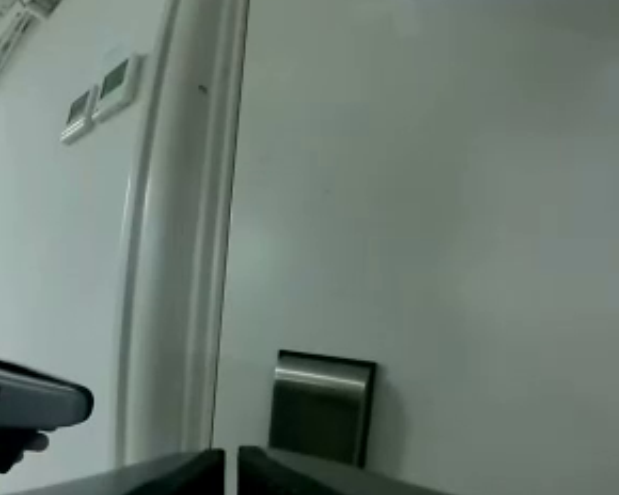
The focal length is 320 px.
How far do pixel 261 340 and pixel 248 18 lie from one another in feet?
1.119

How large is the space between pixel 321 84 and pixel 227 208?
13.2 cm

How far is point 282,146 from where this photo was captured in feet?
0.884

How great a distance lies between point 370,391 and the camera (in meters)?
0.195

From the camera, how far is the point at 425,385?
18.7 cm

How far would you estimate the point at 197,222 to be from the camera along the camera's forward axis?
28.0 cm

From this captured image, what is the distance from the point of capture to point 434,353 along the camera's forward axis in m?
0.190

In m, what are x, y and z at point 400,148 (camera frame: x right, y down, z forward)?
(0.064, -0.069, 0.229)

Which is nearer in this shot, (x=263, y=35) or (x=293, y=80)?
(x=293, y=80)

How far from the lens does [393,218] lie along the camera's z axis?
0.722 feet

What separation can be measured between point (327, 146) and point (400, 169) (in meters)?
0.060

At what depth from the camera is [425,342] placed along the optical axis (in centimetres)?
19.3

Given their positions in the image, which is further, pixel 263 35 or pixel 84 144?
pixel 84 144

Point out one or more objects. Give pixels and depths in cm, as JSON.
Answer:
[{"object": "plate", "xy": [321, 410], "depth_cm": 19.9}]

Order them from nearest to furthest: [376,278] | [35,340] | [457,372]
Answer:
1. [457,372]
2. [376,278]
3. [35,340]

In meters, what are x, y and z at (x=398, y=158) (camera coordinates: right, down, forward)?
(0.062, -0.061, 0.228)

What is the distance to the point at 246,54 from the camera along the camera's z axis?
31.4 centimetres

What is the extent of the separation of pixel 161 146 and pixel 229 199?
9.8 cm
